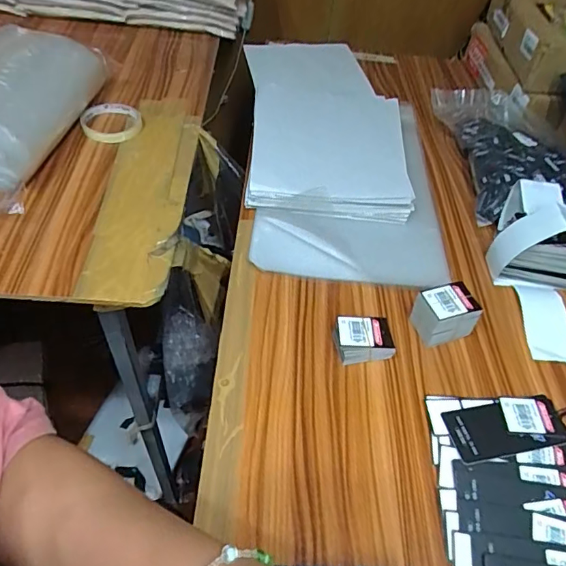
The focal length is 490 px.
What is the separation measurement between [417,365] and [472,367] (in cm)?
5.9

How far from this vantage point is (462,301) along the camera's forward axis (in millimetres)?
484

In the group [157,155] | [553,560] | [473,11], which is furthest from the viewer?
[473,11]

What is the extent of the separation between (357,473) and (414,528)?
0.194ft

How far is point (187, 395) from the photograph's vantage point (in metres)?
0.738

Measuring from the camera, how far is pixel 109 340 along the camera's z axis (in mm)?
650

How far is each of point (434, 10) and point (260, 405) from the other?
1.161m

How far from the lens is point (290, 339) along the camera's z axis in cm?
50.1

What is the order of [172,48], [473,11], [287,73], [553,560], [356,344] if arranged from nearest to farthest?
[553,560] → [356,344] → [287,73] → [172,48] → [473,11]

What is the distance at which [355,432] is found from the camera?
44.5 centimetres

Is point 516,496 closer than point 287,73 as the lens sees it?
Yes

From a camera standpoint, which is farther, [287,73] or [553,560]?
[287,73]

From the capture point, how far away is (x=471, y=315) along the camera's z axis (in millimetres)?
485

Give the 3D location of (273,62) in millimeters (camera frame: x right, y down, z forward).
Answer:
(-17, -380, 847)

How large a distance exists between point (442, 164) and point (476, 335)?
31.0cm

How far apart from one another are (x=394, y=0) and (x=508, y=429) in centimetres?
113.2

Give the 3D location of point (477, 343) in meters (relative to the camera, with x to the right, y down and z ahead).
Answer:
(0.204, 0.064, 0.518)

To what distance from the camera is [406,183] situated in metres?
0.645

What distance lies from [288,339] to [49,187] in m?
0.371

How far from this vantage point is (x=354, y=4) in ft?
4.003

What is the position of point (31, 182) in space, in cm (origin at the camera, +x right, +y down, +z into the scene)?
(-31.0, -12.4, 60.5)

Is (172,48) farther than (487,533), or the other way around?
(172,48)

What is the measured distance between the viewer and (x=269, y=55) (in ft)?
2.887
